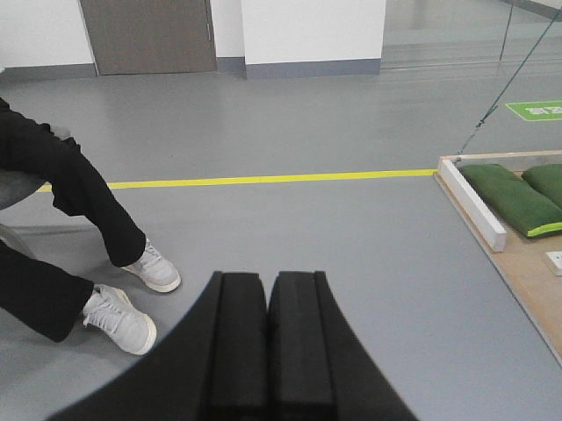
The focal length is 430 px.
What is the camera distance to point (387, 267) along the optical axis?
4.641 ft

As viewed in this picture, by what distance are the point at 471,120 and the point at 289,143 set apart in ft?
3.273

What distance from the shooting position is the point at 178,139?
91.69 inches

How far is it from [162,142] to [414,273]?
4.860 ft

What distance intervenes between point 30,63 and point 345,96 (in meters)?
2.392

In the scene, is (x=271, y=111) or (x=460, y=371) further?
(x=271, y=111)

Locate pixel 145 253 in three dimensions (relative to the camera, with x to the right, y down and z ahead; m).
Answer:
(-0.397, 0.195, 1.384)

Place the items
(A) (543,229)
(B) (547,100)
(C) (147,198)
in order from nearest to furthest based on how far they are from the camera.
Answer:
(A) (543,229), (C) (147,198), (B) (547,100)

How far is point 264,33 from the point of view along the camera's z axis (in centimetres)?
297.0

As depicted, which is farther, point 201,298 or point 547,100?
point 547,100

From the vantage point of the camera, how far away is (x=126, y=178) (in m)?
2.004

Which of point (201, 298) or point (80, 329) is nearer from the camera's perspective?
point (201, 298)

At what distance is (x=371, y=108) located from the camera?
2.570 metres

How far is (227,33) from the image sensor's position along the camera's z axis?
3.201 metres

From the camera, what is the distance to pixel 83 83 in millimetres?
3254

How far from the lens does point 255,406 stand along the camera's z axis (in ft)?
0.284

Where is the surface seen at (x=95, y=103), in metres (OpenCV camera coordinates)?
(-1.158, -0.586, 2.895)

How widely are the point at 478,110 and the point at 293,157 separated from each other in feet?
3.796

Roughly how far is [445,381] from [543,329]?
1.093ft

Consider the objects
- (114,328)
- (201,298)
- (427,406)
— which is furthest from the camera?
(114,328)

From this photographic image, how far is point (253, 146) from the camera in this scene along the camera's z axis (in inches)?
87.69

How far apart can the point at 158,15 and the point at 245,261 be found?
2370 mm

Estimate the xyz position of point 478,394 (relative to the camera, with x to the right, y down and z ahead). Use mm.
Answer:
(487, 477, 1029)
